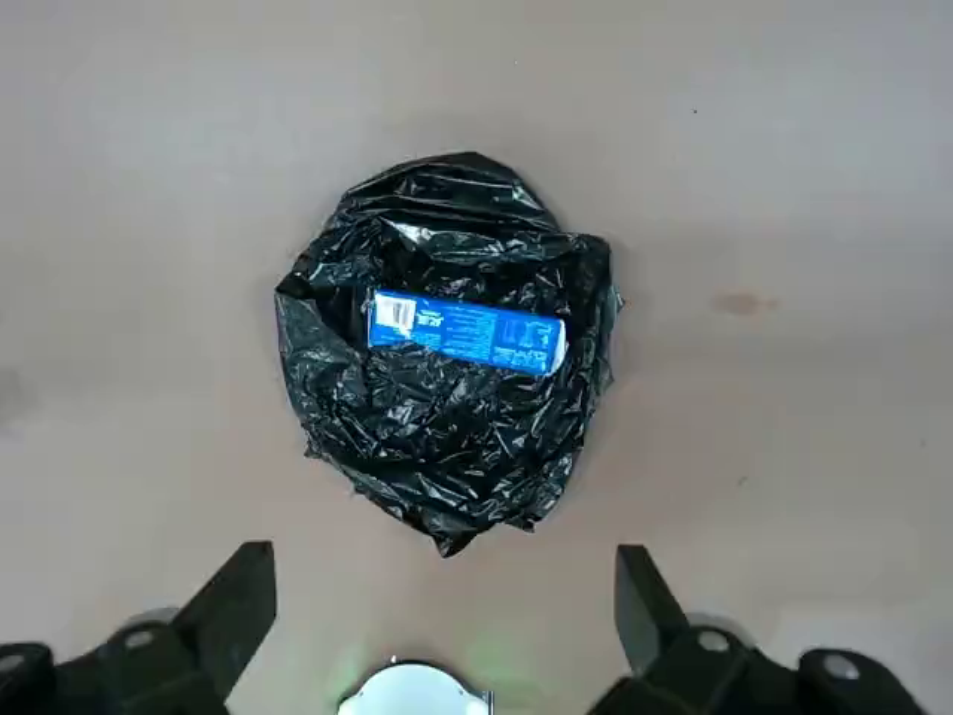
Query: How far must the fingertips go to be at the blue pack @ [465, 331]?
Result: About 386 millimeters from the blue pack @ [465, 331].
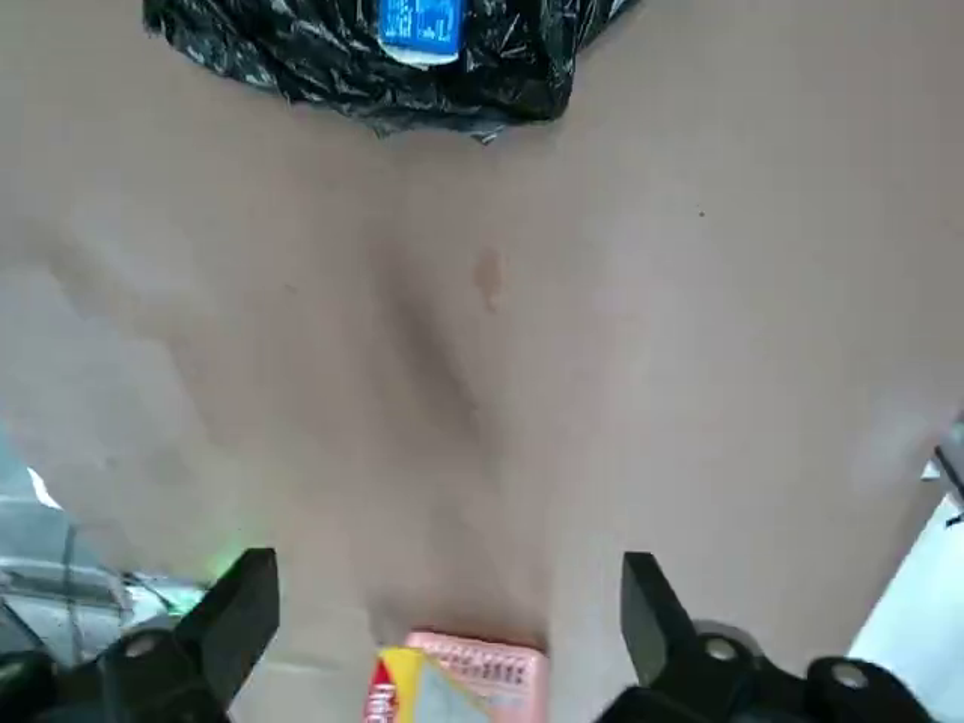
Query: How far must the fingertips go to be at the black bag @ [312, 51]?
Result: About 422 millimeters from the black bag @ [312, 51].
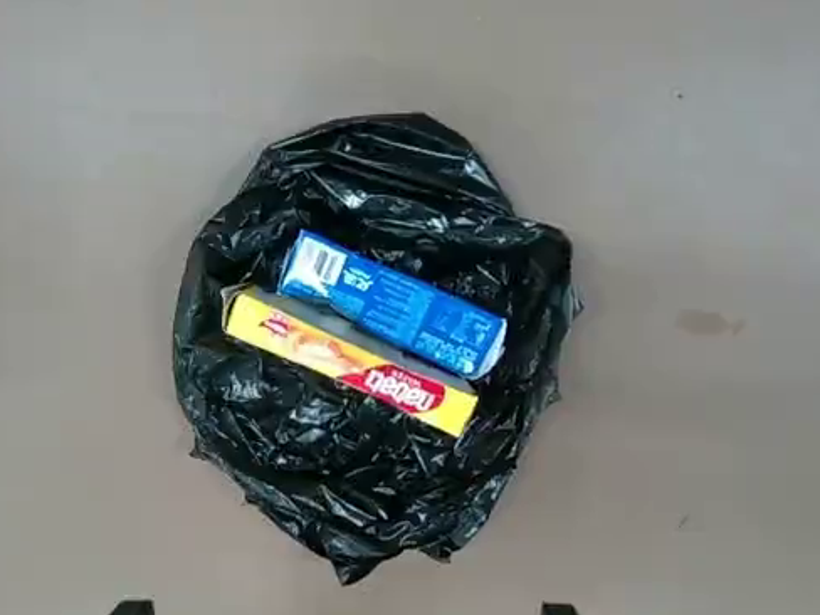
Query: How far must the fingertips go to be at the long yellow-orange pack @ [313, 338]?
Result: About 346 millimeters from the long yellow-orange pack @ [313, 338].
